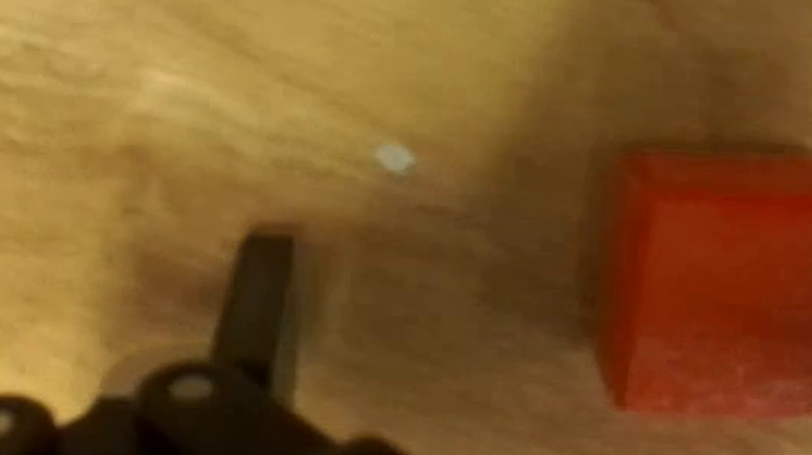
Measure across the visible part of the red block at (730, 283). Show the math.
True size ~ 3.5 cm
Edge pixels: (729, 416), (732, 150)
Size in the image = sqrt((732 - 729)**2 + (416 - 150)**2) = 266 px
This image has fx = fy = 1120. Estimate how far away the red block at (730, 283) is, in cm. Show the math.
Distance = focal length * true size / size in the image = 1120 * 3.5 / 266 = 14.7 cm
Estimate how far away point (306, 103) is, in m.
0.151
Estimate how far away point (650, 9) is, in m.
0.146
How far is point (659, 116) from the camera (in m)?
0.151
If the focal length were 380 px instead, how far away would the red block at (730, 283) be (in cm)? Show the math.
Distance = focal length * true size / size in the image = 380 * 3.5 / 266 = 5.0 cm
